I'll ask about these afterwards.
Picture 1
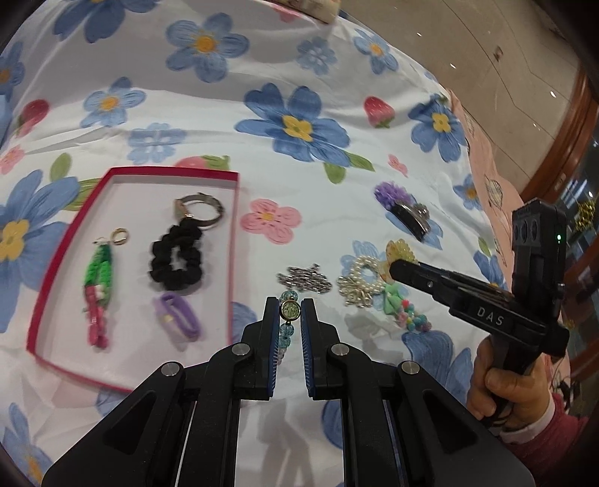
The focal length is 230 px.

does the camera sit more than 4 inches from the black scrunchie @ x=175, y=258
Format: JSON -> {"answer": true}
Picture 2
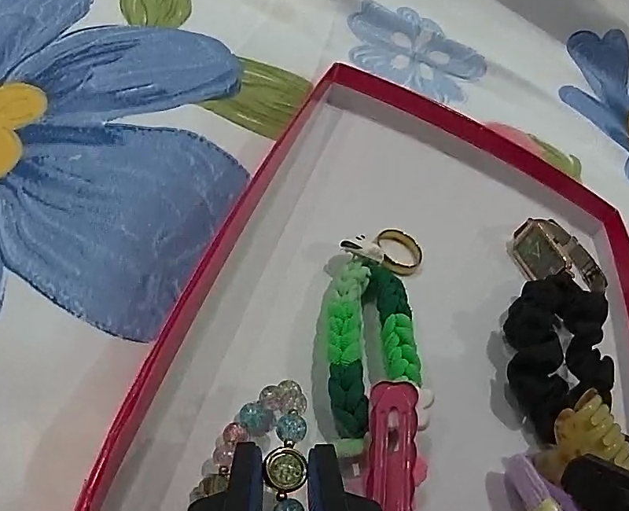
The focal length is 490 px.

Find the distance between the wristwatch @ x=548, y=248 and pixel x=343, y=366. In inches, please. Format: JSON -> {"answer_in": 5.7}
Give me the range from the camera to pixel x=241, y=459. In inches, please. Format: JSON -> {"answer_in": 4.0}
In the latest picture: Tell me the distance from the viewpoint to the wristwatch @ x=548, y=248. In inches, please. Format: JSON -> {"answer_in": 9.2}
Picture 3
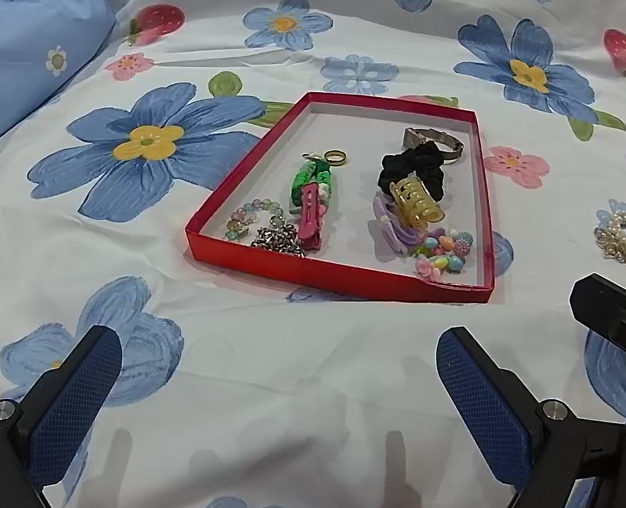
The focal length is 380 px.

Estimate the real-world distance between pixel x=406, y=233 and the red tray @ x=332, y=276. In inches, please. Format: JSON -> {"answer_in": 2.7}
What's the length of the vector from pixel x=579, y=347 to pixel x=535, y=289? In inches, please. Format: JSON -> {"answer_in": 2.6}
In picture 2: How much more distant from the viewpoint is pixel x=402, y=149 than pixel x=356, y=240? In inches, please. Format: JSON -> {"answer_in": 3.1}
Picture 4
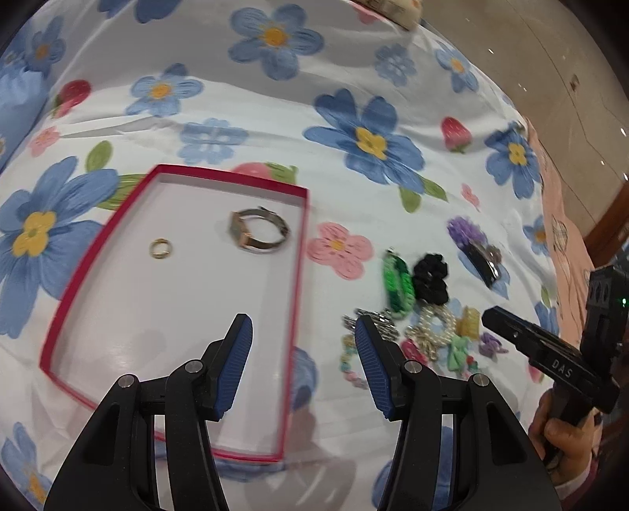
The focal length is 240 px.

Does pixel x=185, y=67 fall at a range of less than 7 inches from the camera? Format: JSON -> {"answer": false}
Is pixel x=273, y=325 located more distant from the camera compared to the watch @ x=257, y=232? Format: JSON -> {"answer": false}
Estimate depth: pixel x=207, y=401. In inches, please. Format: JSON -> {"answer_in": 2.4}
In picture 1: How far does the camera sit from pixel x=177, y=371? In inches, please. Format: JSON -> {"answer_in": 2.5}
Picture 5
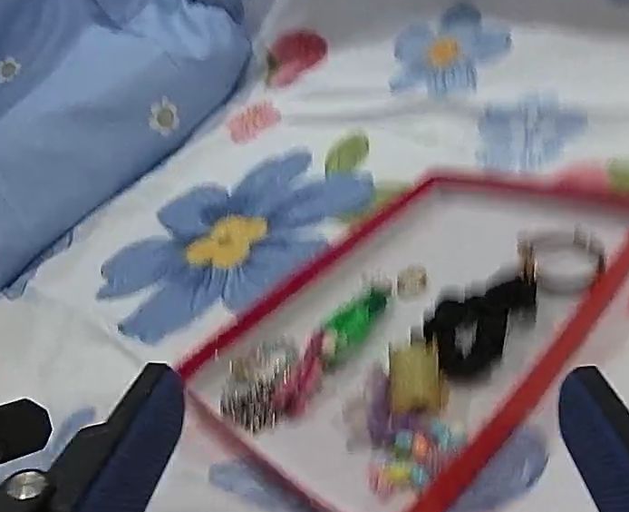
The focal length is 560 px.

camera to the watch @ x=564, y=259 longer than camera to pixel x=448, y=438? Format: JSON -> {"answer": true}
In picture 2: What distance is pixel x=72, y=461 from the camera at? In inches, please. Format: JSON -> {"answer_in": 4.3}
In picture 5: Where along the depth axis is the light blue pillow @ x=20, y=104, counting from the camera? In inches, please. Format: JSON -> {"answer_in": 27.8}
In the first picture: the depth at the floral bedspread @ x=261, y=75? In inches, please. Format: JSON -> {"answer_in": 16.2}
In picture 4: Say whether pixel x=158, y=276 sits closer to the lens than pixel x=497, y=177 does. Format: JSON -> {"answer": true}
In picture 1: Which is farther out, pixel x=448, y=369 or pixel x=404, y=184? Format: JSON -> {"answer": "pixel x=404, y=184"}
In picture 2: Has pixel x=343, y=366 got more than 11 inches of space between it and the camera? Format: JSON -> {"answer": false}
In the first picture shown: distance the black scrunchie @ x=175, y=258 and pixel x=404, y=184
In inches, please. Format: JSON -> {"answer_in": 21.5}
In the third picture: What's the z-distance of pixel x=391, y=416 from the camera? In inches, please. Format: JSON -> {"answer_in": 5.7}
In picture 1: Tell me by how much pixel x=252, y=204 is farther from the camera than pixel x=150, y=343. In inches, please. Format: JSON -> {"answer_in": 5.8}
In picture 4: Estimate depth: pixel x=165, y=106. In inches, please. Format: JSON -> {"answer_in": 12.0}
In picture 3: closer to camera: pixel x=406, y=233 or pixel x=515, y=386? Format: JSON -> {"answer": "pixel x=515, y=386"}
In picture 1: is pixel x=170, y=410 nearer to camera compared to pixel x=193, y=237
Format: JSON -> {"answer": true}
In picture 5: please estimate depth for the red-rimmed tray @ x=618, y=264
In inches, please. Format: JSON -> {"answer_in": 11.8}
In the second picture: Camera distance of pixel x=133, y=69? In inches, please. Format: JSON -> {"answer_in": 8.8}
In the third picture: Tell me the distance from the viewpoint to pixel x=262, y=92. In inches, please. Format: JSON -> {"answer_in": 18.3}
